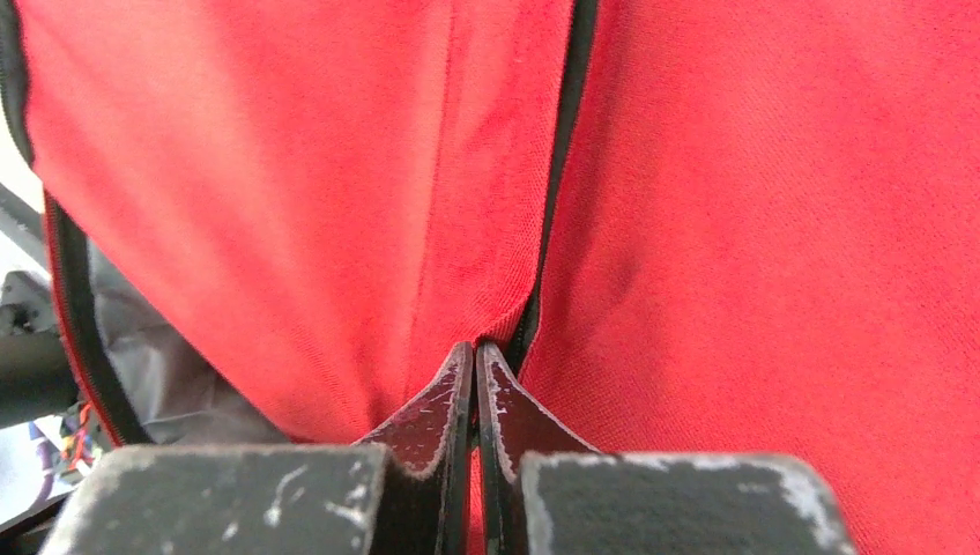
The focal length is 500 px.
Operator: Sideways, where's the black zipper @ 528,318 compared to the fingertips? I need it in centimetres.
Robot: 1.6 cm to the right.
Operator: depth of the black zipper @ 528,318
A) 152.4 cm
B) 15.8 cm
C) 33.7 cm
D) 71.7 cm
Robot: B) 15.8 cm
